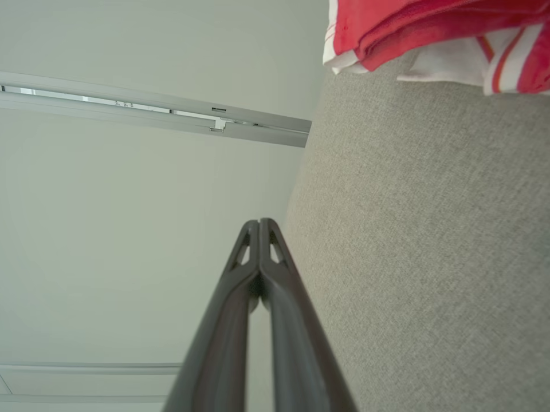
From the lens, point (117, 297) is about 87 cm away.
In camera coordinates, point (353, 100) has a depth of 27 cm.
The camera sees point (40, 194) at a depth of 67 cm.
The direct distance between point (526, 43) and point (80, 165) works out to 80 cm.
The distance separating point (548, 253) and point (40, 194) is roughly 91 cm.
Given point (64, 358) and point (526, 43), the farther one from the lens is point (64, 358).
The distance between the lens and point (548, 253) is 12 cm.
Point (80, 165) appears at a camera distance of 66 cm.
